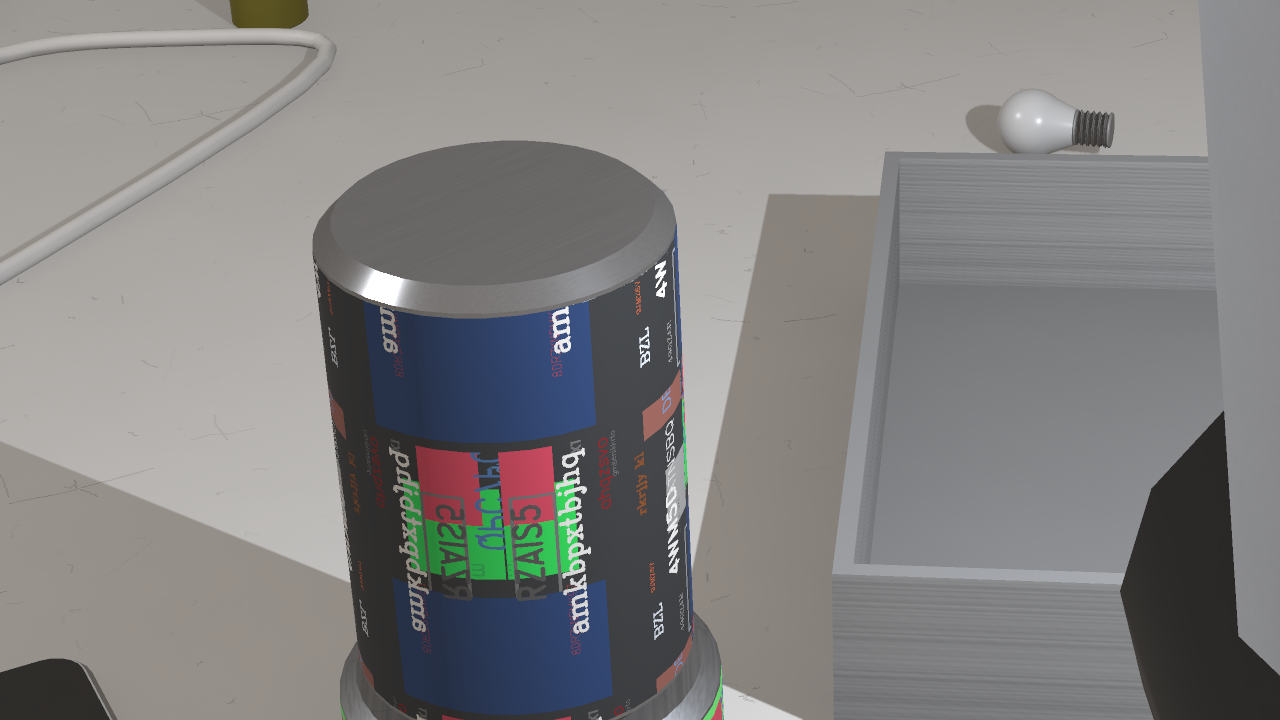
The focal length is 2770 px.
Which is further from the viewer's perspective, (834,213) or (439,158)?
(834,213)

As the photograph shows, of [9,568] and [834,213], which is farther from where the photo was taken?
[834,213]

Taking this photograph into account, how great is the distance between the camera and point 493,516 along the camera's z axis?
0.55 m

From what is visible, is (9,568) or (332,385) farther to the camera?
(9,568)

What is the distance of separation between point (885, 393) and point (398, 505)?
22.9cm

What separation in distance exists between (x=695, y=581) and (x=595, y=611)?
132 millimetres

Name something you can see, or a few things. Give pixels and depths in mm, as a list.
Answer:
- bulb (1050,124): 891 mm

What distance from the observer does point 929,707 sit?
634 millimetres

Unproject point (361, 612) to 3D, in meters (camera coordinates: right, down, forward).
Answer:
(-0.059, 0.054, 0.590)

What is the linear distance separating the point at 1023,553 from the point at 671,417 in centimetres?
16.2

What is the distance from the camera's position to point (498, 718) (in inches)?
22.74

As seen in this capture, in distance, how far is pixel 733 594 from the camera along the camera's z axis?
0.69 metres

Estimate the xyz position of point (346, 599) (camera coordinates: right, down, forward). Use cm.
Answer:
(-7.4, 6.1, 69.9)

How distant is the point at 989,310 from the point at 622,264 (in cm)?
28.9

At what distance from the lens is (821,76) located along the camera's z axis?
3.182 ft

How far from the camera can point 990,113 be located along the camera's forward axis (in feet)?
3.07

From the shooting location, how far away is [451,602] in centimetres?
56.5

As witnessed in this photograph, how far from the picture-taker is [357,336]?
1.790ft
